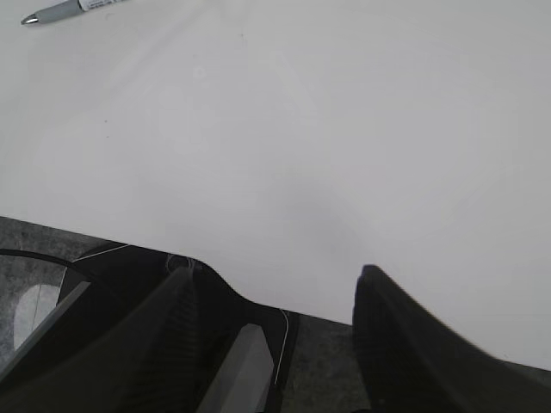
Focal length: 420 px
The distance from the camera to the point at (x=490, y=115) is 33.9 cm.
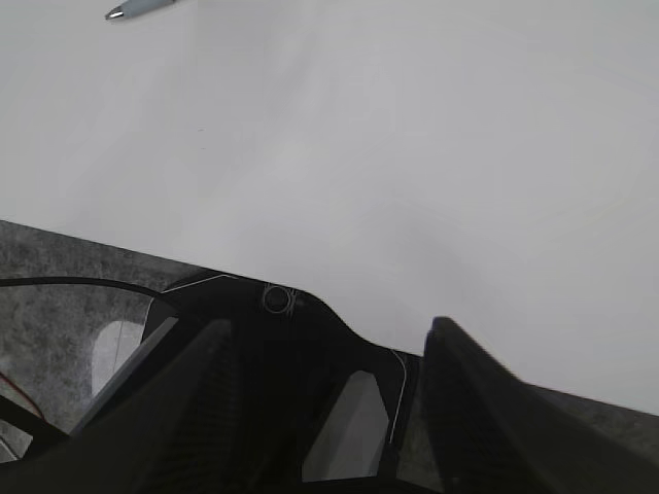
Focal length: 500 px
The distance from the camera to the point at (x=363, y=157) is 35.2 cm.
